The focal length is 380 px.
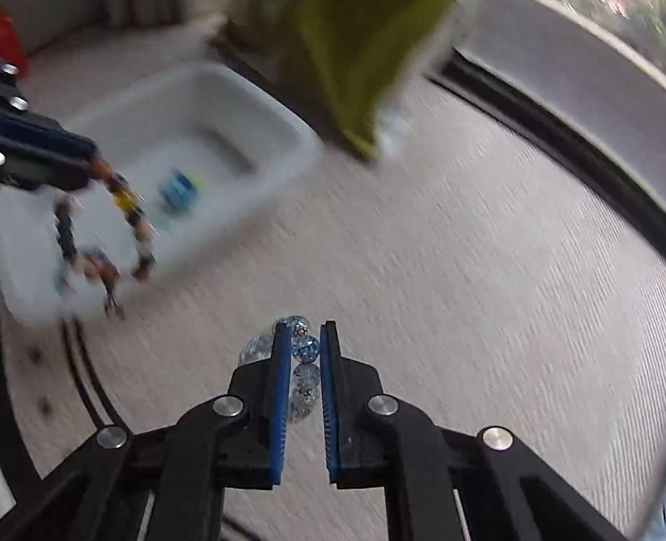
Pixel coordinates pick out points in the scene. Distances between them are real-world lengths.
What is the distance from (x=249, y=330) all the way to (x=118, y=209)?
0.617 feet

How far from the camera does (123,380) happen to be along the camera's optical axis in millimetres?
246

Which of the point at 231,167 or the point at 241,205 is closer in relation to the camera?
the point at 241,205

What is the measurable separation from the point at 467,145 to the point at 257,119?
25.7cm

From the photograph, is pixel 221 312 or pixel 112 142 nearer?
pixel 221 312

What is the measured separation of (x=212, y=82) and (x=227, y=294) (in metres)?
0.239

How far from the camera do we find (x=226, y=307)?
0.946 ft

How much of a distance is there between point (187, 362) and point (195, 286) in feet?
0.215

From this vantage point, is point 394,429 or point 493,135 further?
point 493,135

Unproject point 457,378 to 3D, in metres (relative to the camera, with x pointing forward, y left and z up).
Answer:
(0.277, -0.099, -0.087)

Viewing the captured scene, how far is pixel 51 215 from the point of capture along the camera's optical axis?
310 millimetres

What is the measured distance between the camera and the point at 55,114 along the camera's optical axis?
0.399 meters

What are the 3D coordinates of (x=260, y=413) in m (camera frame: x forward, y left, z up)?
(0.079, 0.016, -0.032)

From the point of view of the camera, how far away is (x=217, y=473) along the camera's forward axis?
62mm

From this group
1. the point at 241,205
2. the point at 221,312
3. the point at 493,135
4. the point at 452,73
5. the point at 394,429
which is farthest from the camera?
the point at 452,73

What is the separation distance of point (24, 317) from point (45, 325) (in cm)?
7.3

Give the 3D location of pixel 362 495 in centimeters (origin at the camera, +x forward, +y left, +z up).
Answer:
(22.7, -2.4, -15.8)

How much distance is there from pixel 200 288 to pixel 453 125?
1.199 ft

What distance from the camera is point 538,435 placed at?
0.255 meters

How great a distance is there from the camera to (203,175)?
14.06 inches

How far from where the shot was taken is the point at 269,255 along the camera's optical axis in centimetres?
31.7

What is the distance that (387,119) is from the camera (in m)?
0.389

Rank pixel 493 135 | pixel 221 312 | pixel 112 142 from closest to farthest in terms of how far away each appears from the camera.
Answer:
1. pixel 221 312
2. pixel 112 142
3. pixel 493 135
